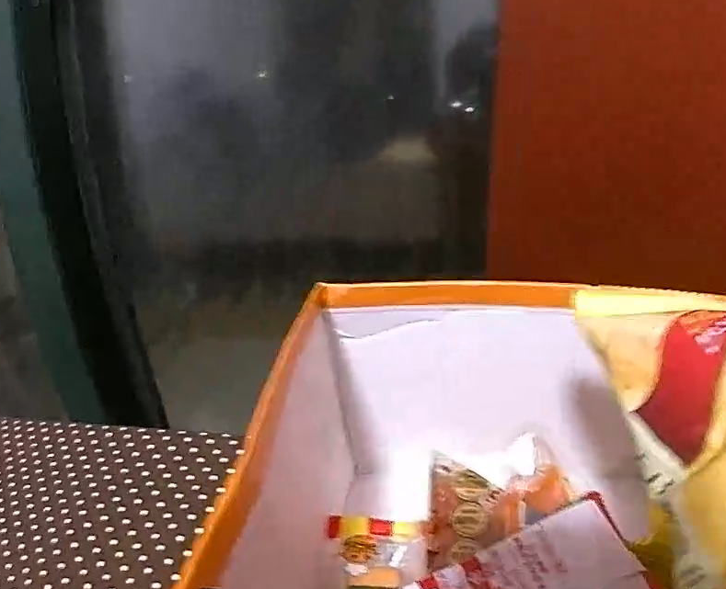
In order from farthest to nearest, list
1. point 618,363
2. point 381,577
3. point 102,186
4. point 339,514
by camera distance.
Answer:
1. point 102,186
2. point 339,514
3. point 381,577
4. point 618,363

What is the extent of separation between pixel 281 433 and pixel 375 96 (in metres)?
0.30

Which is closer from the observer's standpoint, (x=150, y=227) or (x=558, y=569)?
(x=558, y=569)

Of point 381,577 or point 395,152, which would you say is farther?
point 395,152

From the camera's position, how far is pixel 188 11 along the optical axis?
418 millimetres

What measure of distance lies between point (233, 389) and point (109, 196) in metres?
0.24

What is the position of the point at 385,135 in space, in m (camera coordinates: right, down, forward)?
(0.014, -0.126, 0.434)

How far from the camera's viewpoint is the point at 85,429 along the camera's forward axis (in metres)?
0.37

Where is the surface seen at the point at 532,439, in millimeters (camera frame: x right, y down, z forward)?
(80, 67, 252)

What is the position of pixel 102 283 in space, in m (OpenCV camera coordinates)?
(-0.256, -0.023, 0.523)

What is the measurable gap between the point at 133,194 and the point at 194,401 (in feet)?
0.78

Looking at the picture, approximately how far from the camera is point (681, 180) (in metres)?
0.21

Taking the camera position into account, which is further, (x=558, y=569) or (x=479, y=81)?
(x=479, y=81)

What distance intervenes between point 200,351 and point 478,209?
1.020 feet

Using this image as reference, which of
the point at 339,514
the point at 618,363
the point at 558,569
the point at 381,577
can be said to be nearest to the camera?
the point at 618,363

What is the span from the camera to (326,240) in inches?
19.13

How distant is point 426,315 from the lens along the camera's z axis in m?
0.24

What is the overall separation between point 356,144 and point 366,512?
29.1cm

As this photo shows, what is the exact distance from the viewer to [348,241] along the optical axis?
0.48m

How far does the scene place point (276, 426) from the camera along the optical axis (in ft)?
0.63

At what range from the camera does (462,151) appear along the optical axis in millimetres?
425

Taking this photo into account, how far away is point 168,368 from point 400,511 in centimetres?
40.0

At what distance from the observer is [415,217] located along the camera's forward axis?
1.504 ft
